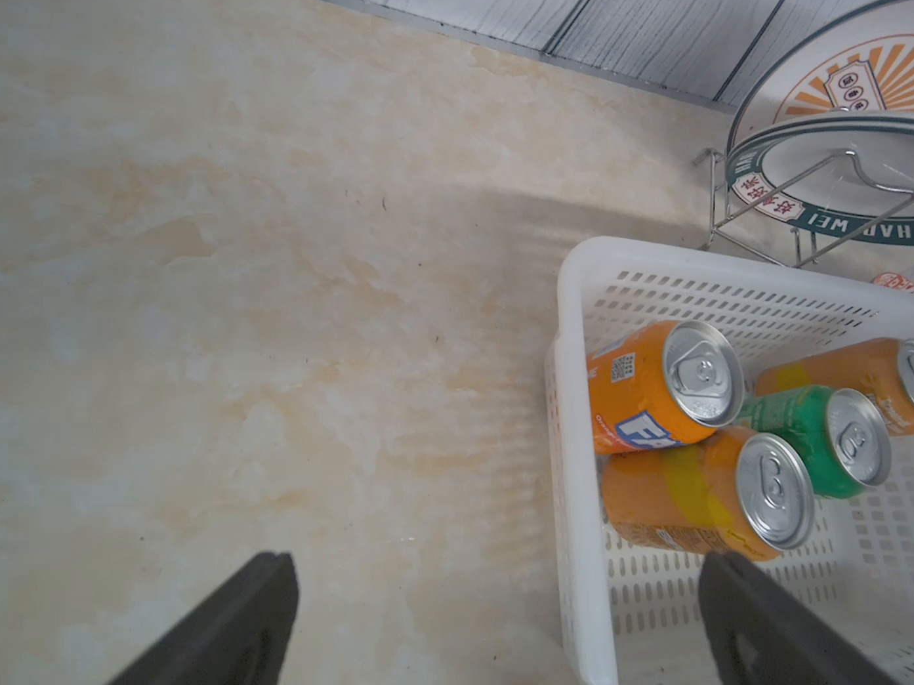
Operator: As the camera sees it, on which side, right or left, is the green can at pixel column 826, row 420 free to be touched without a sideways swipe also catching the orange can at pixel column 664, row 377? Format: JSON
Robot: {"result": "right"}
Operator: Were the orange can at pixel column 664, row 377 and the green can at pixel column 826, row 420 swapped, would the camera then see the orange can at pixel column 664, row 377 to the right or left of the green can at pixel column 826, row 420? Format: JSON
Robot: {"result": "right"}
